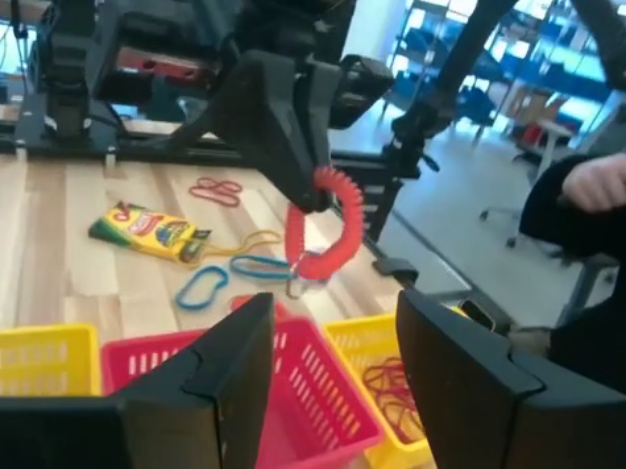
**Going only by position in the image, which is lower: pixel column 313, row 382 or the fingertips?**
Pixel column 313, row 382 is lower in the image.

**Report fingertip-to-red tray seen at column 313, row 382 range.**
Measured at the fingertips, my distance to the red tray seen at column 313, row 382 is 0.230 metres.

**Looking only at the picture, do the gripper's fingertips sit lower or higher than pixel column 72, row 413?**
The gripper's fingertips are higher in the picture.

